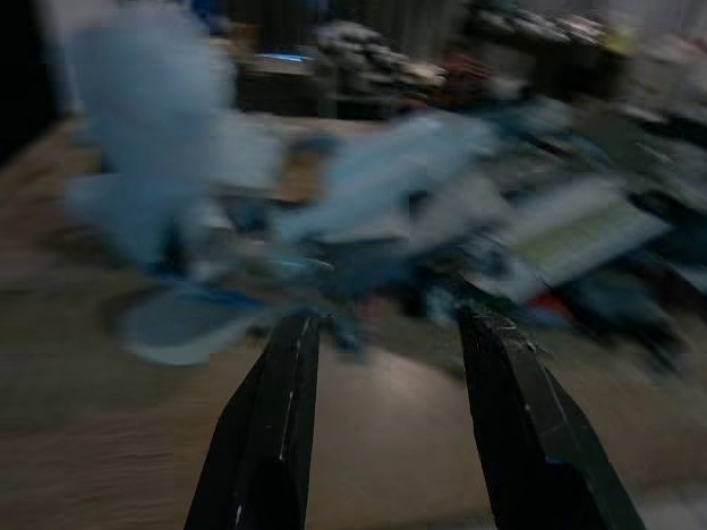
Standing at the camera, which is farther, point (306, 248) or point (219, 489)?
point (306, 248)

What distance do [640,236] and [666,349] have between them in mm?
85

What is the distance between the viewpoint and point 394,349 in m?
0.300

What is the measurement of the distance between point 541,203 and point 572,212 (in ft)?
0.087

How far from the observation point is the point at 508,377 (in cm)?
8.1

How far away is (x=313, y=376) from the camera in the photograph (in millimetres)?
95

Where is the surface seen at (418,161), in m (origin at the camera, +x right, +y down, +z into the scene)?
(0.052, -0.083, 0.368)

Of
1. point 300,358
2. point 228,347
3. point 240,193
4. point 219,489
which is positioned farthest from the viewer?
point 240,193

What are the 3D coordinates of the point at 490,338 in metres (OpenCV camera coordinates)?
(0.027, 0.014, 0.091)

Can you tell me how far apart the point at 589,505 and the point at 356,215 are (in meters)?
0.290

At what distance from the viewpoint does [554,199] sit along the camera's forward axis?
38.7 centimetres

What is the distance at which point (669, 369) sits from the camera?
314 millimetres

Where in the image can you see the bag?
(152, 93)

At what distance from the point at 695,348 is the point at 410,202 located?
23.6 cm

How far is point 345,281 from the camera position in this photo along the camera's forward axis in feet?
1.108

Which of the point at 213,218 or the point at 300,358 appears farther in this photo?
the point at 213,218

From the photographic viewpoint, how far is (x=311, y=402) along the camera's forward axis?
0.090m

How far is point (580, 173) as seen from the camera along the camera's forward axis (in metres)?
0.419
